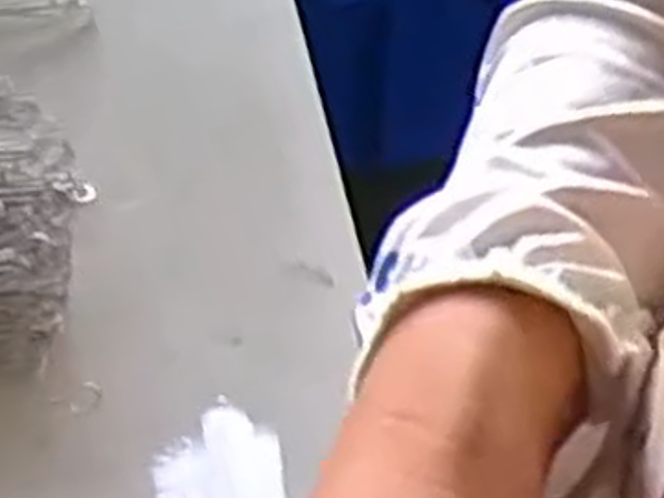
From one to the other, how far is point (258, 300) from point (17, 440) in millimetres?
84

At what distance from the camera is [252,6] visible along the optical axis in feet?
1.600

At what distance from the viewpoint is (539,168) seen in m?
0.279

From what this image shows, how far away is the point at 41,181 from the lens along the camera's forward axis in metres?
0.412

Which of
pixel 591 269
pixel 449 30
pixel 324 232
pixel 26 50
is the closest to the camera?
pixel 591 269

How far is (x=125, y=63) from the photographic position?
1.553 ft

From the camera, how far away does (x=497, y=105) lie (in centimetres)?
30.6

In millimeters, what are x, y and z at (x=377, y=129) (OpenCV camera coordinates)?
(42, -109, 1209)

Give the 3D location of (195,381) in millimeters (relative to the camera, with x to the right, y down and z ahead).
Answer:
(-40, 39, 397)

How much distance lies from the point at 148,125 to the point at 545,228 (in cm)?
22.4

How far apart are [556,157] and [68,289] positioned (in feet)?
0.598

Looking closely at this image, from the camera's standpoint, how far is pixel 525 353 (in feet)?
0.786

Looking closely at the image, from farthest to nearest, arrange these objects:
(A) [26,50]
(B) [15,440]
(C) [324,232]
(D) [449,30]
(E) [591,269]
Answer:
1. (D) [449,30]
2. (A) [26,50]
3. (C) [324,232]
4. (B) [15,440]
5. (E) [591,269]

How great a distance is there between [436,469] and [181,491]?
0.392 feet

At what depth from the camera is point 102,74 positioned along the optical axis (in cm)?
47.1

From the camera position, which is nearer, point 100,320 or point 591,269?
point 591,269

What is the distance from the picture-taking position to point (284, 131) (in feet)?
1.492

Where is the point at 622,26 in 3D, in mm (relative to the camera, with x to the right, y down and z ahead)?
(69, -53, 315)

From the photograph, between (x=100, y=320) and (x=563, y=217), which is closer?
(x=563, y=217)

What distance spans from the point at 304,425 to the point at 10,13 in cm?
20.0

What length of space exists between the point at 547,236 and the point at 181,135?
22.0 cm

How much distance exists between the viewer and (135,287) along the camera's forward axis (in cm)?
41.6
